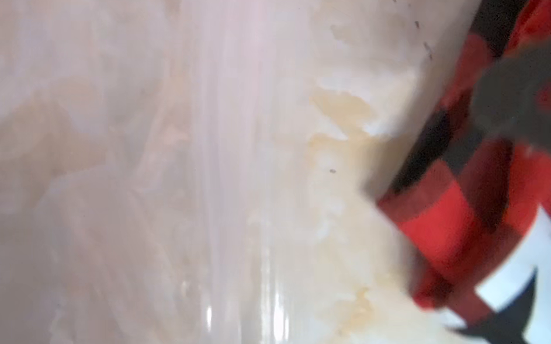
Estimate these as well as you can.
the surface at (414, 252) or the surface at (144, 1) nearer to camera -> The surface at (144, 1).
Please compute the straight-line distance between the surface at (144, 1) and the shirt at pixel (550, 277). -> About 6.3 inches.
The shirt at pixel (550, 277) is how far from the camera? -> About 5.6 inches.
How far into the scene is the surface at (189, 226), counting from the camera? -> About 5.1 inches.
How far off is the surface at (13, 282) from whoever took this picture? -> About 4.1 inches.
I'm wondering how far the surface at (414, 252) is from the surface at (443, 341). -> About 1.3 inches.
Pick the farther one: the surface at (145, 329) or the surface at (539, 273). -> The surface at (539, 273).
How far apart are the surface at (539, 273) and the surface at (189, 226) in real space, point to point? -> About 4.5 inches.
